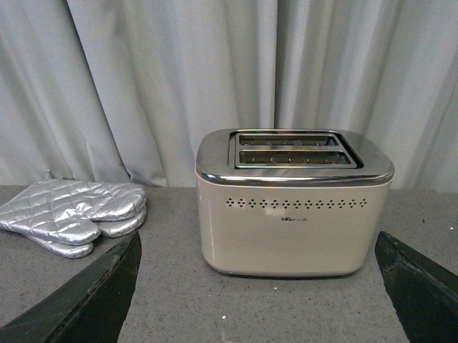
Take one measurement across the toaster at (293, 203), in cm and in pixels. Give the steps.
Real size ≈ 23.2 cm
Endpoints: (198, 202), (384, 204)
Apparent size = √((384 − 198)² + (204 − 202)²) = 186 px
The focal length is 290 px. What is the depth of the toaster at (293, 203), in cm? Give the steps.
Distance from the camera = focal length × real size / apparent size = 290 × 23.2 / 186 = 36.2 cm
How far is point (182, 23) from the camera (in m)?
0.451
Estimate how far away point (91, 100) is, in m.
0.524
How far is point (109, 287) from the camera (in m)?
0.077
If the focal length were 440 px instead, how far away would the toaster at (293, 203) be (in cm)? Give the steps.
Distance from the camera = focal length × real size / apparent size = 440 × 23.2 / 186 = 54.9 cm
